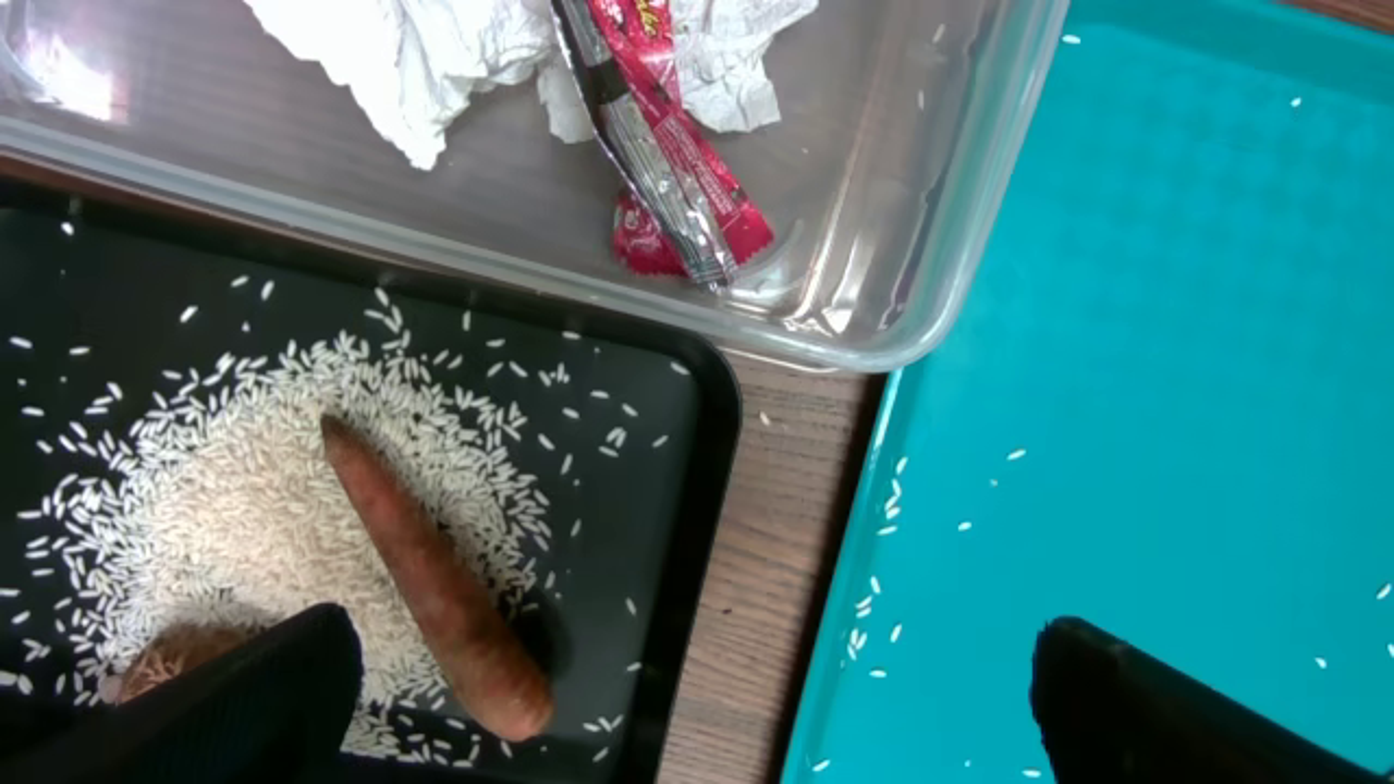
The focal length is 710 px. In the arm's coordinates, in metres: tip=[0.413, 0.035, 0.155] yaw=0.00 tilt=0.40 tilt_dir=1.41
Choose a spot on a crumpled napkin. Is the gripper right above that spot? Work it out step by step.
Crumpled napkin: at (417, 55)
Where the gripper would land: (667, 459)
Gap right in the picture ≈ -0.073 m
Gap up in the picture ≈ 0.122 m
Picture right, in the arm's axes = (cos(yaw), sin(yaw)) = (cos(0.00), sin(0.00)) = (1.000, 0.000)
Picture up, in the arm's axes = (-sin(yaw), cos(yaw)) = (0.000, 1.000)
Move = gap right * picture right + gap up * picture up = -0.073 * (1.000, 0.000) + 0.122 * (0.000, 1.000) = (-0.073, 0.122) m
Goal = tip + move = (0.413, 0.035) + (-0.073, 0.122) = (0.340, 0.157) m
Length of the move = sqrt((-0.073)^2 + 0.122^2) = 0.142 m
Lined up (within 0.02 m)? 0.142 >= 0.02, so no
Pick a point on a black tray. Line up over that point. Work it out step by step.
Black tray: at (656, 480)
Where the gripper would land: (667, 459)
Gap right in the picture ≈ -0.004 m
Gap up in the picture ≈ -0.007 m
Picture right, in the arm's axes = (cos(yaw), sin(yaw)) = (cos(0.00), sin(0.00)) = (1.000, 0.000)
Picture up, in the arm's axes = (-sin(yaw), cos(yaw)) = (0.000, 1.000)
Move = gap right * picture right + gap up * picture up = -0.004 * (1.000, 0.000) + (-0.007) * (0.000, 1.000) = (-0.004, -0.007) m
Goal = tip + move = (0.413, 0.035) + (-0.004, -0.007) = (0.409, 0.028) m
Length of the move = sqrt((-0.004)^2 + (-0.007)^2) = 0.008 m
Lined up to begin with (within 0.02 m)? 0.008 < 0.02, so yes
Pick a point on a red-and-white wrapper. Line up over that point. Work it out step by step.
Red-and-white wrapper: at (665, 184)
Where the gripper would land: (667, 459)
Gap right in the picture ≈ -0.003 m
Gap up in the picture ≈ 0.087 m
Picture right, in the arm's axes = (cos(yaw), sin(yaw)) = (cos(0.00), sin(0.00)) = (1.000, 0.000)
Picture up, in the arm's axes = (-sin(yaw), cos(yaw)) = (0.000, 1.000)
Move = gap right * picture right + gap up * picture up = -0.003 * (1.000, 0.000) + 0.087 * (0.000, 1.000) = (-0.003, 0.087) m
Goal = tip + move = (0.413, 0.035) + (-0.003, 0.087) = (0.410, 0.122) m
Length of the move = sqrt((-0.003)^2 + 0.087^2) = 0.087 m
Lined up to begin with (within 0.02 m)? 0.087 >= 0.02, so no
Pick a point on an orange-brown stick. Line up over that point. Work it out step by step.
Orange-brown stick: at (425, 576)
Where the gripper would land: (667, 459)
Gap right in the picture ≈ -0.079 m
Gap up in the picture ≈ -0.034 m
Picture right, in the arm's axes = (cos(yaw), sin(yaw)) = (cos(0.00), sin(0.00)) = (1.000, 0.000)
Picture up, in the arm's axes = (-sin(yaw), cos(yaw)) = (0.000, 1.000)
Move = gap right * picture right + gap up * picture up = -0.079 * (1.000, 0.000) + (-0.034) * (0.000, 1.000) = (-0.079, -0.034) m
Goal = tip + move = (0.413, 0.035) + (-0.079, -0.034) = (0.334, 0.001) m
Length of the move = sqrt((-0.079)^2 + (-0.034)^2) = 0.086 m
Lined up to begin with (within 0.02 m)? 0.086 >= 0.02, so no
